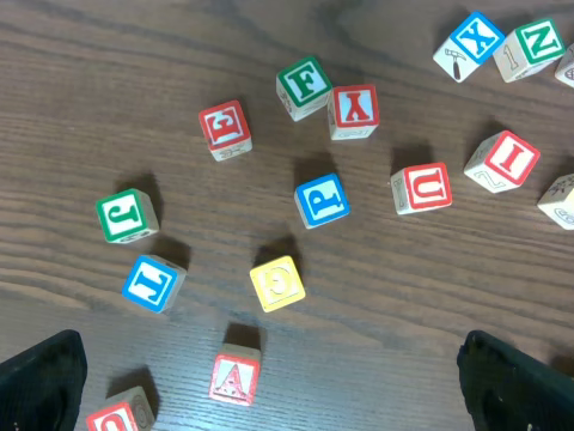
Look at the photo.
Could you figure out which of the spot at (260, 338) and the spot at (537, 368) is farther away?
spot at (260, 338)

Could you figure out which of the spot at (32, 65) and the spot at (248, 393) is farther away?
spot at (32, 65)

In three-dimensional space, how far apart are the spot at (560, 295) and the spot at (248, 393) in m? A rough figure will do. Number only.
0.24

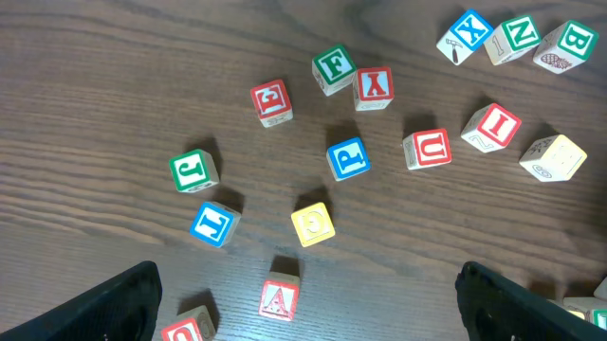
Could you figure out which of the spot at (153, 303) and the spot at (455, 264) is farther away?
spot at (455, 264)

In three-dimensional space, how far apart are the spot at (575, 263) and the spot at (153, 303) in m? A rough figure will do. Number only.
0.36

